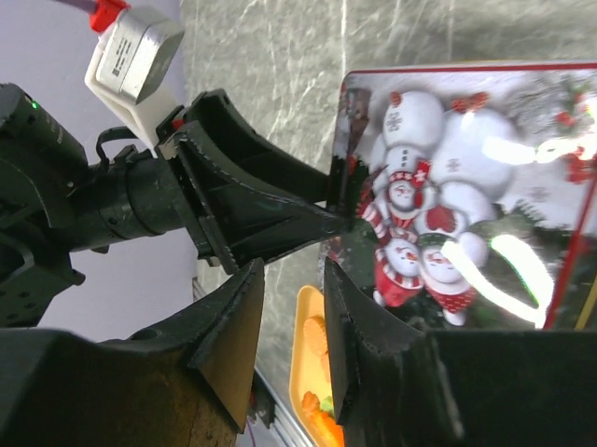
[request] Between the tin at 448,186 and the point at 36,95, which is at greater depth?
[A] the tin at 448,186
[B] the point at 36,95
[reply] B
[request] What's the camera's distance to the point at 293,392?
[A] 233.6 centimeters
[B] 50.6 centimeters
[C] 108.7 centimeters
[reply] B
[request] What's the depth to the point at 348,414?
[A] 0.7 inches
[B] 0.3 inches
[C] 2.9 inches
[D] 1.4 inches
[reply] C
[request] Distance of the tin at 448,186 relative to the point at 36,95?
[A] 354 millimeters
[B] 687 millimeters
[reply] B
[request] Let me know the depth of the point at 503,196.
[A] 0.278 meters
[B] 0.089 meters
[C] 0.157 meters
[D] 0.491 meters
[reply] C
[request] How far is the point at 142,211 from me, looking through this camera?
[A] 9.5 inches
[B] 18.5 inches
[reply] A
